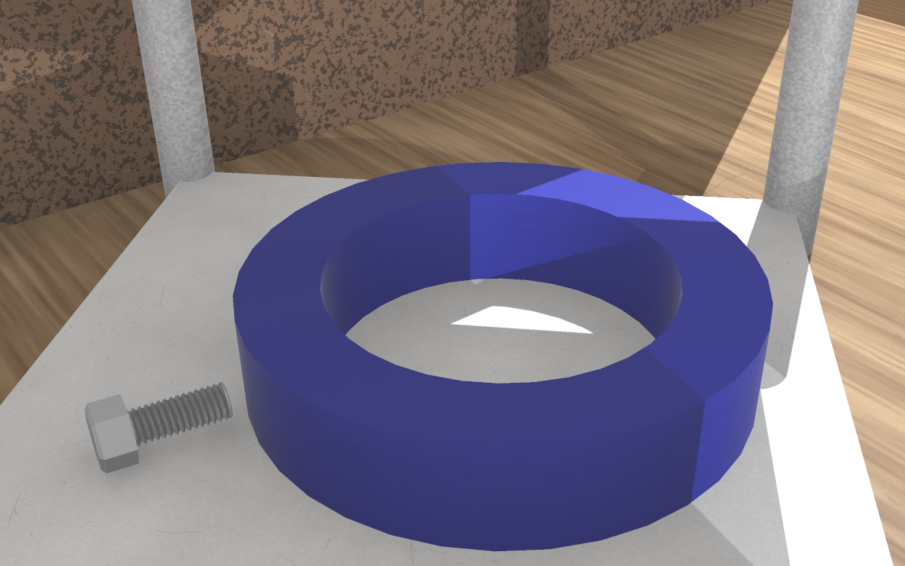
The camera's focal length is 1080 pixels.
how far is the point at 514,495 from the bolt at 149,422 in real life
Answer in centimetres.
Estimated: 7.6 centimeters.

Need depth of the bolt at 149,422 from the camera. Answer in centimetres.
21.3 centimeters, roughly.

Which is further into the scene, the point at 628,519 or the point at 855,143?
The point at 855,143.

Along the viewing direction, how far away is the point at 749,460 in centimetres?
It's about 21.2 centimeters away.

